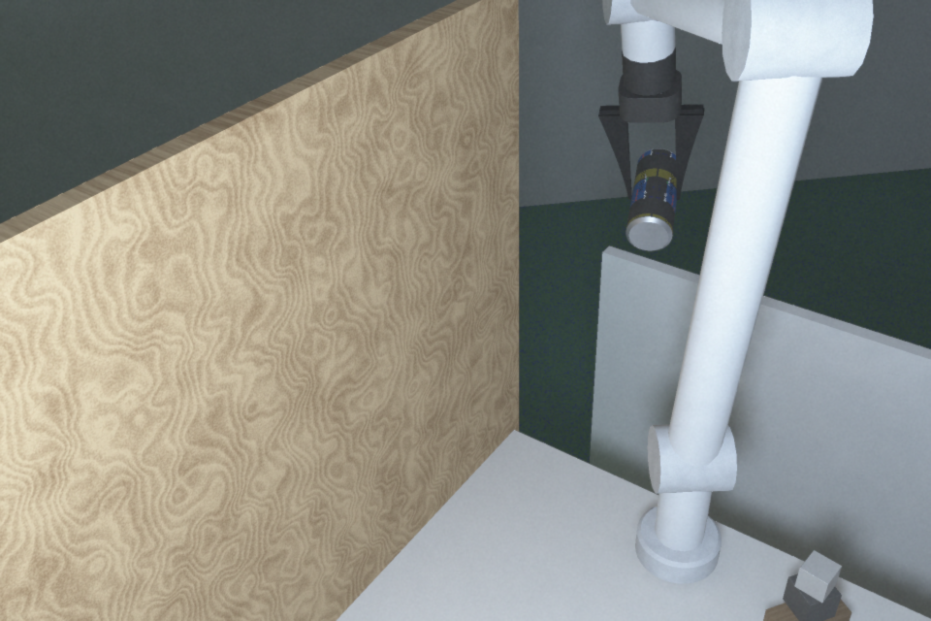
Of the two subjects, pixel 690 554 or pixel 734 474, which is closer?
pixel 734 474

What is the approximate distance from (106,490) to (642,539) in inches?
23.64

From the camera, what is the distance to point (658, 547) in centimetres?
103.0

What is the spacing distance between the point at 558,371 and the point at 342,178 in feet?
6.77

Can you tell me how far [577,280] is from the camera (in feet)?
10.37

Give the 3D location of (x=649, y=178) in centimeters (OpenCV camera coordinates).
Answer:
(21.8, -15.7, 110.7)

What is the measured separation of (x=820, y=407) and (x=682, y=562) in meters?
0.37

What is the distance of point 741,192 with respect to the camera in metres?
0.70

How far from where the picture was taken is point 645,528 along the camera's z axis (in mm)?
1053

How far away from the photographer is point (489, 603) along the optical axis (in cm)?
102.1

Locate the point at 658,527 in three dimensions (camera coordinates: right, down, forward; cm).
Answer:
(21.4, 23.9, 103.0)

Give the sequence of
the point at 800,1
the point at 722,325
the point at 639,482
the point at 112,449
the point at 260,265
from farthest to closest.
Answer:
the point at 639,482 → the point at 722,325 → the point at 260,265 → the point at 112,449 → the point at 800,1

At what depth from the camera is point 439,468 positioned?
43.14 inches

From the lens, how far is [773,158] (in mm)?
672

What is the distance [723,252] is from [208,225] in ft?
1.31

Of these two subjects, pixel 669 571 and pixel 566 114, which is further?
pixel 566 114

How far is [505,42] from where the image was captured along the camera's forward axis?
91.6 centimetres

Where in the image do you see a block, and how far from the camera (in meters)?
[818, 576], 0.925 meters
